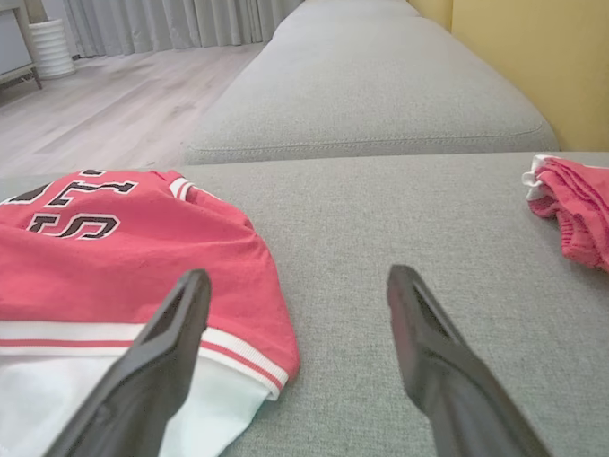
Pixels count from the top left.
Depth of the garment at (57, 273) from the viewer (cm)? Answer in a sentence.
In this image, the depth of the garment at (57, 273) is roughly 23.5 centimetres.

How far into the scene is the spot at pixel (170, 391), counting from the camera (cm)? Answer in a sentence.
The spot at pixel (170, 391) sits 8.0 centimetres from the camera.

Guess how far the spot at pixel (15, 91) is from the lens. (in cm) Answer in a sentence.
The spot at pixel (15, 91) lies at roughly 292.1 centimetres from the camera.

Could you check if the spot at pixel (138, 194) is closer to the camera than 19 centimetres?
No.

